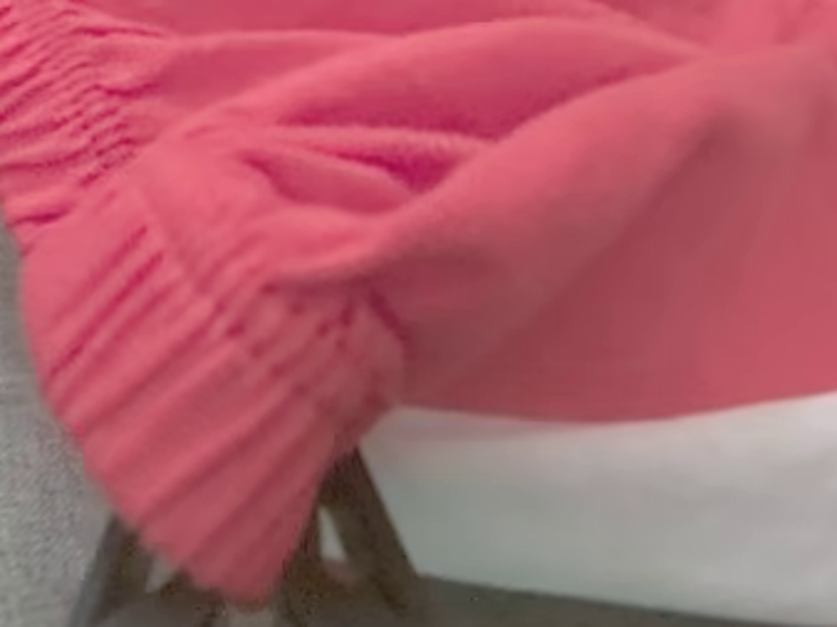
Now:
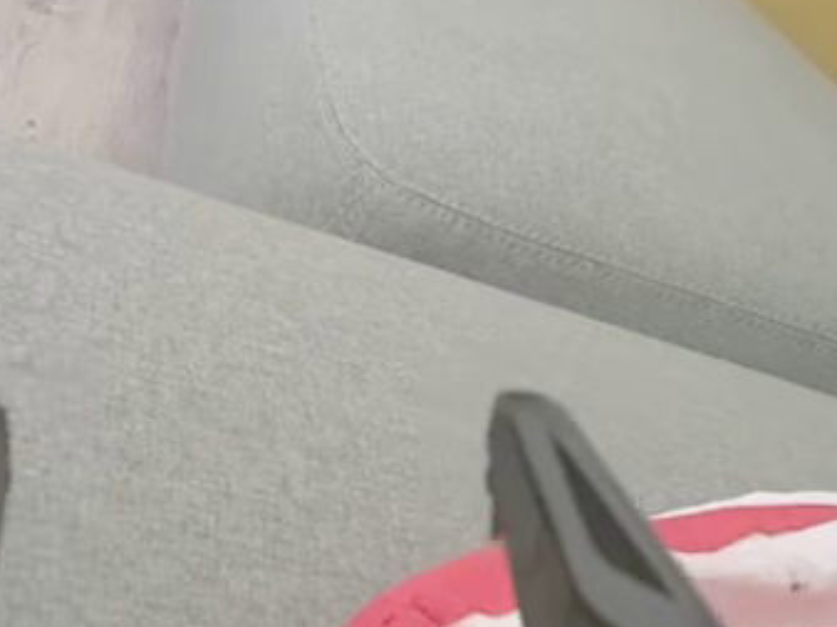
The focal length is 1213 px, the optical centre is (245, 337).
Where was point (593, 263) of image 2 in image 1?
out of view
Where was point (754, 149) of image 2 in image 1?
out of view
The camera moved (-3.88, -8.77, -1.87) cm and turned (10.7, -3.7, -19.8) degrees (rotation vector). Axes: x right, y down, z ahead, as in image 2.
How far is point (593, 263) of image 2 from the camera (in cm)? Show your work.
Match in image 1: out of view, so can't triangulate
Estimated depth ~ 60.4 cm
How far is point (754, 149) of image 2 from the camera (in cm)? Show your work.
Match in image 1: out of view, so can't triangulate
Estimated depth ~ 73.6 cm
